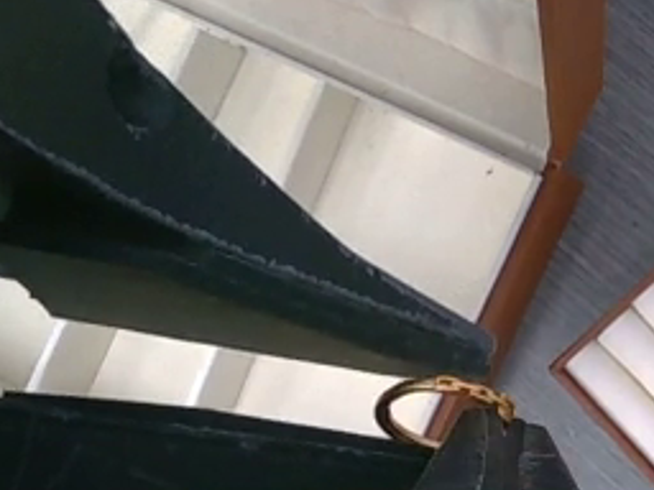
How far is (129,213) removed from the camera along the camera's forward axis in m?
0.107

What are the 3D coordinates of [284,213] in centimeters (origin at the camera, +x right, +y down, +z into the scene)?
(-0.5, -0.4, 12.5)

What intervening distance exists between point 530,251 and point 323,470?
0.630 ft

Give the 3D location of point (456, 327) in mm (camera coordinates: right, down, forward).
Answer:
(19, 12, 149)

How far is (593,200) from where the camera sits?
34.8cm

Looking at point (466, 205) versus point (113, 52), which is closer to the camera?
point (113, 52)

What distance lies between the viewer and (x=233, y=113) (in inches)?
15.54

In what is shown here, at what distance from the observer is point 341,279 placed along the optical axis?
13.1 cm

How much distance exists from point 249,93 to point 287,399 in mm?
116

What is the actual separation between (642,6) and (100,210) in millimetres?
283

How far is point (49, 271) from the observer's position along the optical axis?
12.2 cm

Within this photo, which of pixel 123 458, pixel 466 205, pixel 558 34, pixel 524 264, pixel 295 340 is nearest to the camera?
pixel 123 458

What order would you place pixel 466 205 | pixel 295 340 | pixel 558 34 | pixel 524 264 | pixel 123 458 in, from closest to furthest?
1. pixel 123 458
2. pixel 295 340
3. pixel 558 34
4. pixel 524 264
5. pixel 466 205

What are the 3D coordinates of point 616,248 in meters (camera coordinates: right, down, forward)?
(0.102, 0.001, 0.344)

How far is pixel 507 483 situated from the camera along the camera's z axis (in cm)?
11.0

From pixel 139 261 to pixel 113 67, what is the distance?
0.071 feet

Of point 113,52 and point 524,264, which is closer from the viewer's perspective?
point 113,52

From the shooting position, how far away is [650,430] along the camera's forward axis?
0.319 m

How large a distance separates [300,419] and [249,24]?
145mm

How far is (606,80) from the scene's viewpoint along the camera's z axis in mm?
347

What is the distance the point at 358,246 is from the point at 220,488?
10.36 inches

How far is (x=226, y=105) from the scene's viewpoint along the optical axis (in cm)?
39.6

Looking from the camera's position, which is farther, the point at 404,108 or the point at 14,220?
the point at 404,108
